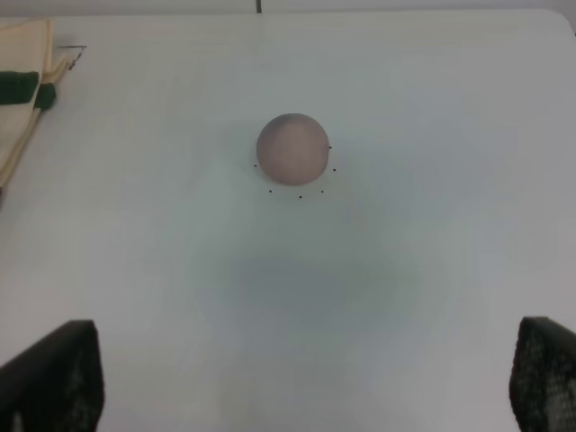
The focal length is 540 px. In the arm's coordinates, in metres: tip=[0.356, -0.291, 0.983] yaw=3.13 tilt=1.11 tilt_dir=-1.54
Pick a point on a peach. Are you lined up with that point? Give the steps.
Peach: at (292, 148)
Spot straight below the gripper: below the image
Error right in the image ≈ -0.013 m
Error up in the image ≈ 0.282 m
Image right, in the arm's axes = (cos(yaw), sin(yaw)) = (cos(3.13), sin(3.13)) = (-1.000, 0.012)
Image up, in the arm's axes = (-sin(yaw), cos(yaw)) = (-0.012, -1.000)
Move = error right * image right + error up * image up = -0.013 * (-1.000, 0.012) + 0.282 * (-0.012, -1.000) = (0.010, -0.282) m
Goal = tip + move = (0.356, -0.291) + (0.010, -0.282) = (0.366, -0.573) m
Distance to move = sqrt(0.010^2 + (-0.282)^2) = 0.282 m
Lined up (within 0.02 m)? 0.282 >= 0.02, so no
